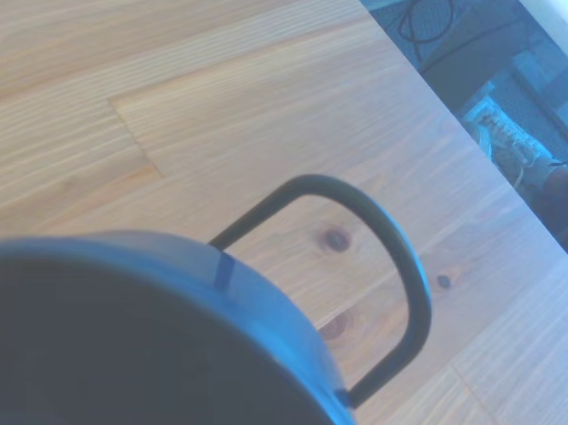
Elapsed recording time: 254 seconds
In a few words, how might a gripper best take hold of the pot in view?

Grasp the looped side handle firmly.

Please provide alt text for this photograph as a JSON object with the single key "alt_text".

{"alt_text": "A dark round container with a looped handle resting on a light wooden surface, seen from above."}

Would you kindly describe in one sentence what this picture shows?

The picture shows part of a dark, round vessel with a looped handle on a wooden tabletop, with cables and other items visible beyond the table's edge.

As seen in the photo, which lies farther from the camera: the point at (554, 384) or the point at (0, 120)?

The point at (554, 384)

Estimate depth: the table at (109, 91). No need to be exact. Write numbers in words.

Two hundred seventy-nine millimetres

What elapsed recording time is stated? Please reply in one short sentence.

The stated elapsed recording time is 254 seconds.

